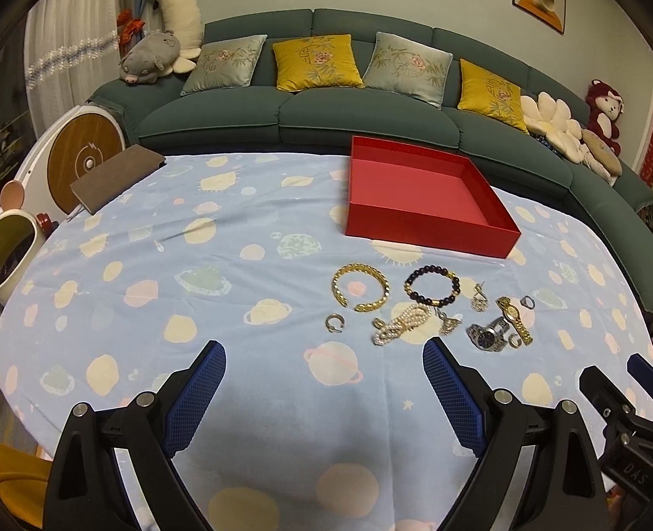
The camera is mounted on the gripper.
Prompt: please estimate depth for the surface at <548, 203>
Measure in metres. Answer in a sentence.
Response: In this image, the depth of the surface at <548, 203> is roughly 0.952 metres.

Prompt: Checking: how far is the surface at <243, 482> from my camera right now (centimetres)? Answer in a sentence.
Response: The distance between the lens and the surface at <243, 482> is 13.8 centimetres.

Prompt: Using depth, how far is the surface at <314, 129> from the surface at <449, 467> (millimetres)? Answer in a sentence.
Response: A straight line from the surface at <314, 129> to the surface at <449, 467> would be 998 millimetres long.

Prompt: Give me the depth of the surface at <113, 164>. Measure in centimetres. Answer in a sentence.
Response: Measured from the camera, the surface at <113, 164> is 41.8 centimetres away.

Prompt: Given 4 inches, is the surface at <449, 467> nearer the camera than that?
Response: No.

